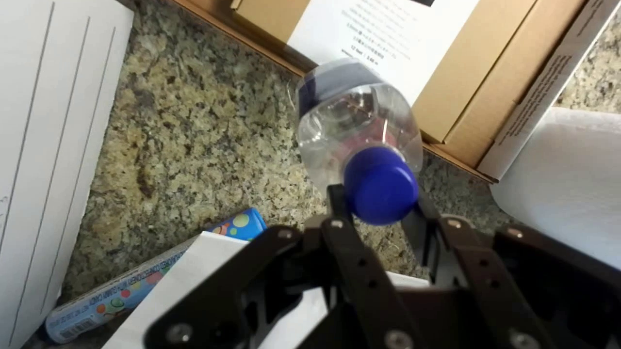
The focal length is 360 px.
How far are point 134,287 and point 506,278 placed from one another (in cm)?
33.5

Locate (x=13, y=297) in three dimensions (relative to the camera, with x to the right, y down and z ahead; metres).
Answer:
(-0.220, 0.090, 0.261)

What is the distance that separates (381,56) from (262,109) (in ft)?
0.397

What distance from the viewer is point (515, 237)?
0.116m

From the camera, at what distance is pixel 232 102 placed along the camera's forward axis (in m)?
0.337

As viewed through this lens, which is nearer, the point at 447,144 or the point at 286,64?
the point at 286,64

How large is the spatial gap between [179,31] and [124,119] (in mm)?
95

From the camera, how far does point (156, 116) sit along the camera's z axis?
1.084ft

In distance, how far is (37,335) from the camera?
0.337m

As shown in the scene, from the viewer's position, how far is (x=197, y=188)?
354mm

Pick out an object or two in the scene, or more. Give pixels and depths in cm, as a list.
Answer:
- granite counter (160, 145): 33.8 cm
- bottle (351, 114): 18.7 cm
- blue tube (121, 301): 33.4 cm
- open cardboard tray (498, 106): 36.9 cm

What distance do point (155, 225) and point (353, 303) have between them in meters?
0.324

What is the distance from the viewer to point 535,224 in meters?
0.349

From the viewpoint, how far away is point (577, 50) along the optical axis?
0.347 metres

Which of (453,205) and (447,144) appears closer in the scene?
(447,144)

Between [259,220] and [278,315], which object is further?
[259,220]

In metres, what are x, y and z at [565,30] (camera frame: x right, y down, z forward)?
(0.257, -0.147, 0.361)

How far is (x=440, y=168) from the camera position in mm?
386
